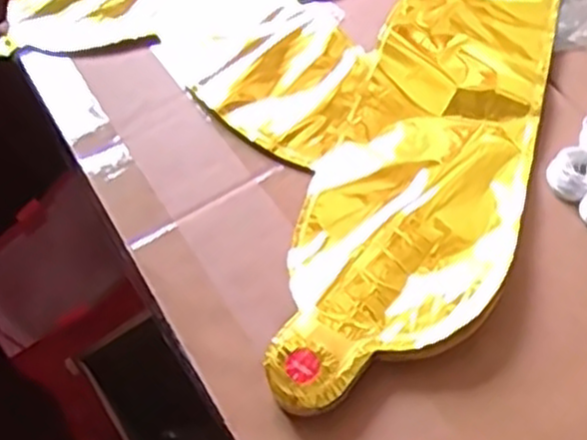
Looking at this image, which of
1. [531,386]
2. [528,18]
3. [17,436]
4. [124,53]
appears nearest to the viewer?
[531,386]

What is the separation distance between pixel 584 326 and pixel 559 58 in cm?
18.4

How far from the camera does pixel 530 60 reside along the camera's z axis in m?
0.457

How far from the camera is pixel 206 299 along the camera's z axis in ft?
1.310

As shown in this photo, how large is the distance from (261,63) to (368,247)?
16.5 centimetres

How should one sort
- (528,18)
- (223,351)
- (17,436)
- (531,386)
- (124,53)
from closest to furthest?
1. (531,386)
2. (223,351)
3. (528,18)
4. (124,53)
5. (17,436)

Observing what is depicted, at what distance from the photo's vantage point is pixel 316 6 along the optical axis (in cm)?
53.4

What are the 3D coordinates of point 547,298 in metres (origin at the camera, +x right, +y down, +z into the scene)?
(0.121, 0.038, 0.366)

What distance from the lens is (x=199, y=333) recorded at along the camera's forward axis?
0.390 m

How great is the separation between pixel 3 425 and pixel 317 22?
89.1 centimetres

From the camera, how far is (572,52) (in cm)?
46.3

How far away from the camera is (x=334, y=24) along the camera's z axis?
1.723 ft

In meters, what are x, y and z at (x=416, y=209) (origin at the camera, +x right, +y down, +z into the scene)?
(0.064, -0.006, 0.404)

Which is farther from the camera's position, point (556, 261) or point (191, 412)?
point (191, 412)

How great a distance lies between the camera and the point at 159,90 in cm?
49.7

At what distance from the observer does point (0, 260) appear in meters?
0.976

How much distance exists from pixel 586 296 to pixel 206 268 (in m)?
0.189

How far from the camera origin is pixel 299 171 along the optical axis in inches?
17.43

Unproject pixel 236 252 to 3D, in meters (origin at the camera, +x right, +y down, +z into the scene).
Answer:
(-0.029, 0.017, 0.411)

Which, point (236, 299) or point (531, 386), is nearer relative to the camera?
point (531, 386)

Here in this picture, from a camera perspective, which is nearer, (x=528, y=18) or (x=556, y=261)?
(x=556, y=261)

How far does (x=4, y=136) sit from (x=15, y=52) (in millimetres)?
281

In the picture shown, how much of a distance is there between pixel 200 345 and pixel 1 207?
2.139 feet
